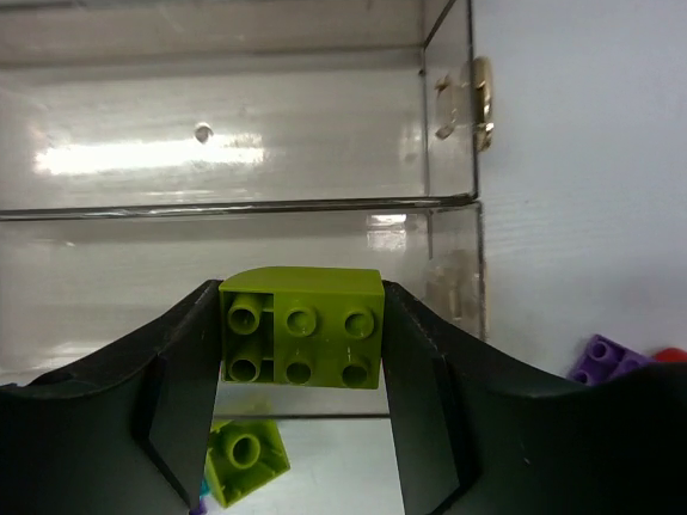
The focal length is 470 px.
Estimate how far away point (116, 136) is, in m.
0.237
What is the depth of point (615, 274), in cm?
23.1
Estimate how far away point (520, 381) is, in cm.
7.0
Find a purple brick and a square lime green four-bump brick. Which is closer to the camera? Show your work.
Purple brick: at (606, 360), depth ≈ 21.8 cm
Square lime green four-bump brick: at (300, 326), depth ≈ 12.8 cm
Depths: 12.8 < 21.8
Closer to the camera: square lime green four-bump brick
